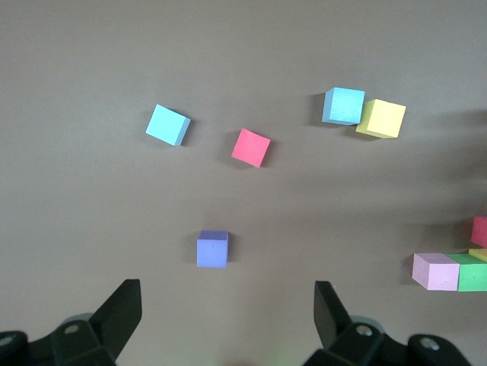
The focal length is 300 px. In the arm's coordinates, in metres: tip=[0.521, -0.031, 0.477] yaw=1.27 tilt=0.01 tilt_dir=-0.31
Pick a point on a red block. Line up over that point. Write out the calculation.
Red block: pixel (251, 146)
Going straight down, the gripper lands at: (241, 193)
Offset right in the image ≈ 0.022 m
Offset up in the image ≈ 0.097 m
Image right, in the arm's axes = (cos(yaw), sin(yaw)) = (cos(1.27), sin(1.27)) = (0.296, 0.955)
Image up, in the arm's axes = (-sin(yaw), cos(yaw)) = (-0.955, 0.296)
Move = offset right × image right + offset up × image up = 0.022 × (0.296, 0.955) + 0.097 × (-0.955, 0.296) = (-0.086, 0.050) m
Target = tip + move = (0.521, -0.031) + (-0.086, 0.050) = (0.435, 0.019) m
Distance to move = √((-0.086)² + 0.050²) = 0.099 m
Lined up to begin with (within 0.02 m)? 0.099 ≥ 0.02, so no
